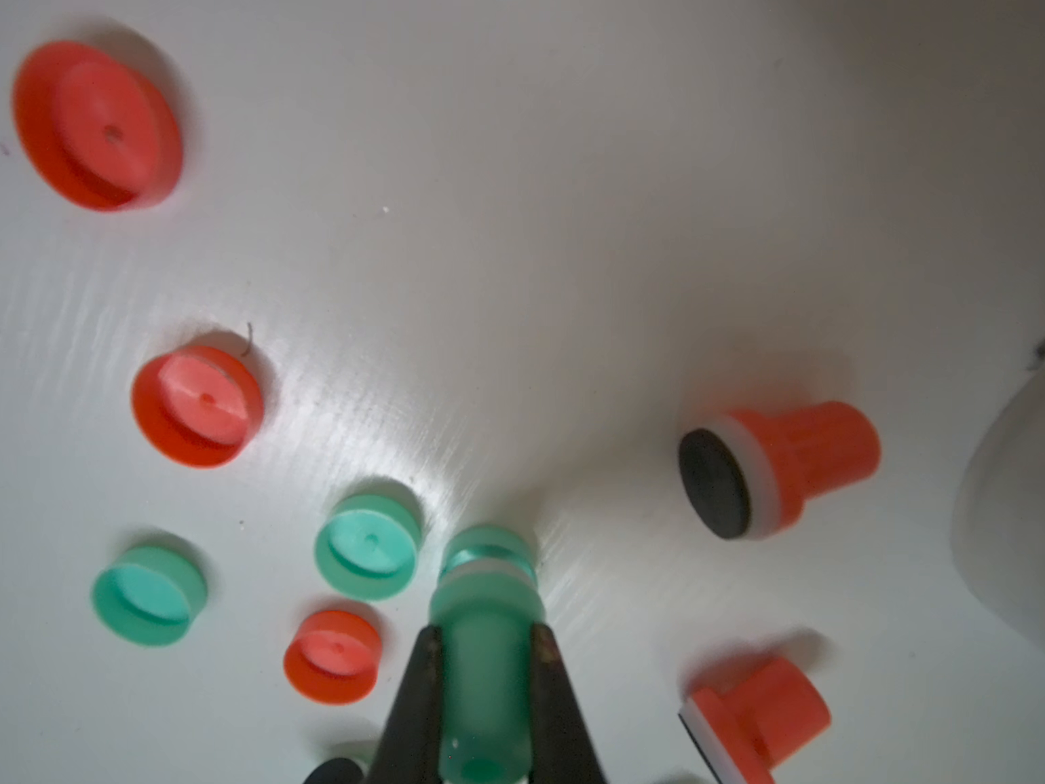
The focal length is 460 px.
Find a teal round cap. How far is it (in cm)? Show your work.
Location: (368, 541)
Edges: (316, 537), (416, 558)
Span in pixels = √((416 − 316)² + (558 − 537)²) = 102 px
Physical span ≈ 2.6 cm
Distance = focal length × physical span ÷ span in pixels = 460 × 2.6 ÷ 102 = 11.7 cm
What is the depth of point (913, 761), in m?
0.15
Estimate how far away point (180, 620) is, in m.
0.13
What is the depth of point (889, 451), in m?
0.11
